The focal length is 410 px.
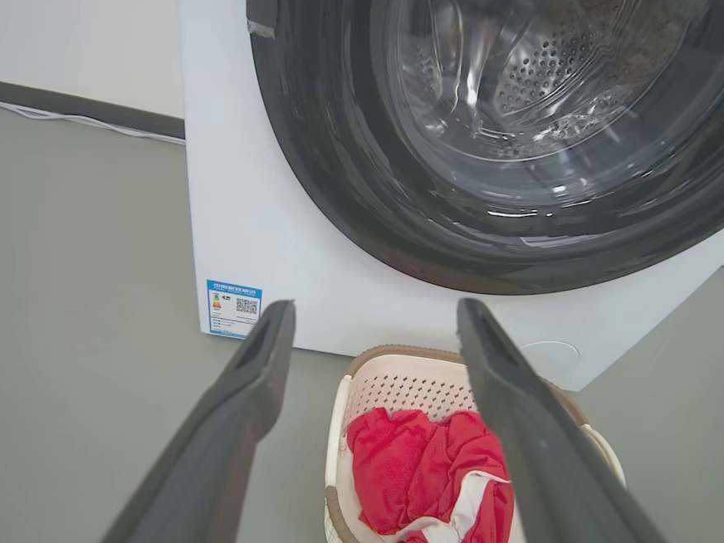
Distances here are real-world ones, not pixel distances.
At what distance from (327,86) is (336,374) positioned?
39.1cm

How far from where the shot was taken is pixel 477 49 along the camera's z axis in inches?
13.31

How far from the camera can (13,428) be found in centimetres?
45.4

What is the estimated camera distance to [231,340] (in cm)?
58.1

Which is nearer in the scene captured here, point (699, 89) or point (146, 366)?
point (699, 89)

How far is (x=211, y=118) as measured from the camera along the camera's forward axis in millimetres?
356

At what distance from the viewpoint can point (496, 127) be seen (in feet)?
1.25

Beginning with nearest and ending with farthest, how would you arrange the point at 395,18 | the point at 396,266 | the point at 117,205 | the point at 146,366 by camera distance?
the point at 395,18, the point at 396,266, the point at 146,366, the point at 117,205

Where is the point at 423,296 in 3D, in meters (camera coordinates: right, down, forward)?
(0.076, 0.031, 0.505)

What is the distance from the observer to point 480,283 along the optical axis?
17.45 inches

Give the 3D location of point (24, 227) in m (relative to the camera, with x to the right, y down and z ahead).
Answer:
(-0.533, -0.069, 0.638)

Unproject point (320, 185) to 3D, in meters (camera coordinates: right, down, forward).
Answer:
(-0.039, -0.081, 0.376)

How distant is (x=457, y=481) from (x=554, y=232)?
28.5 centimetres

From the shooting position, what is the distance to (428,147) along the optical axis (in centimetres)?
37.4

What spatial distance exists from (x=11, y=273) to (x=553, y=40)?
2.437ft

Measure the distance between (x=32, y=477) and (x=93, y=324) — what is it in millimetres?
195

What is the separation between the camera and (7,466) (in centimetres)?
42.9

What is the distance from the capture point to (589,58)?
33.6cm

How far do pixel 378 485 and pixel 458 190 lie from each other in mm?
341

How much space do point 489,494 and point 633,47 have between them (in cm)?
45.2

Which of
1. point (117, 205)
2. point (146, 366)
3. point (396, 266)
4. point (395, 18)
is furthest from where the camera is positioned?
point (117, 205)

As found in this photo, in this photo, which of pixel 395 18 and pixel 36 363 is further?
pixel 36 363

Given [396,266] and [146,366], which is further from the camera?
[146,366]
